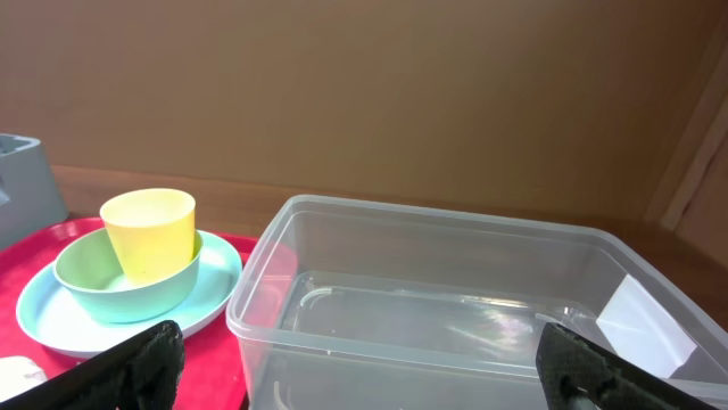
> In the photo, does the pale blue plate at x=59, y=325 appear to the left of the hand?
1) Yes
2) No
1)
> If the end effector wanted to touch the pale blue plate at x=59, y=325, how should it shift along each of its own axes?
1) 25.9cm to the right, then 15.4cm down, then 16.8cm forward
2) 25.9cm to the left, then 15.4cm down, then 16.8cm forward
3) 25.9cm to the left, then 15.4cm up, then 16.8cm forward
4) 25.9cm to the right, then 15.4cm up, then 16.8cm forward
2)
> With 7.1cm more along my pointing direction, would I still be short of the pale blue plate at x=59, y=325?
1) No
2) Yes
2)
